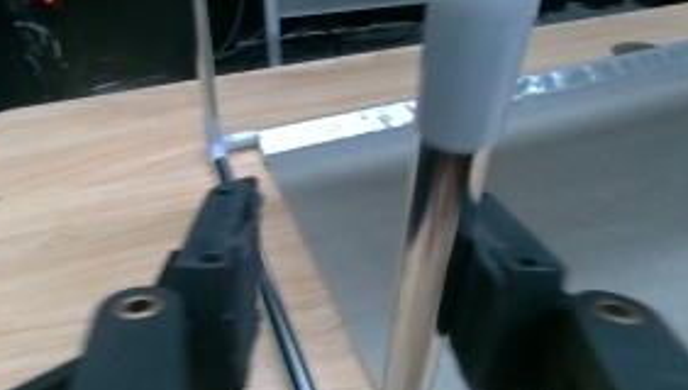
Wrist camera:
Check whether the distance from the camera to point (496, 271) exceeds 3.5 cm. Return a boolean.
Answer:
True
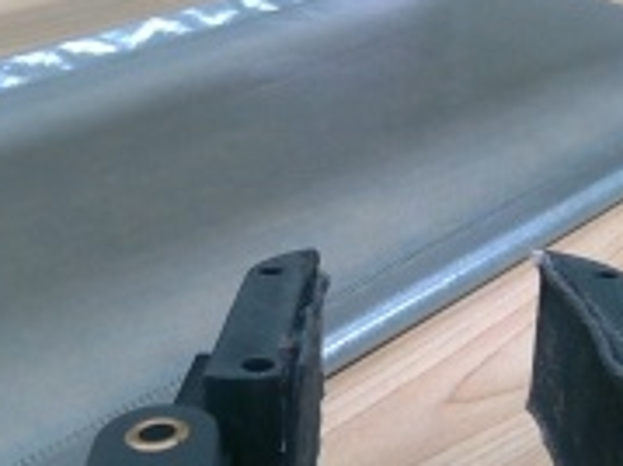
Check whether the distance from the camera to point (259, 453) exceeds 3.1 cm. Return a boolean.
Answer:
True
